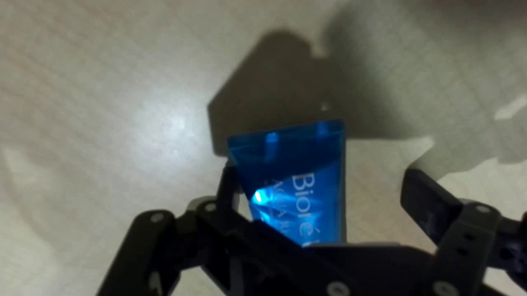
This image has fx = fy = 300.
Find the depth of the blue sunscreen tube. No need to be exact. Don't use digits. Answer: one hundred thirty-seven millimetres
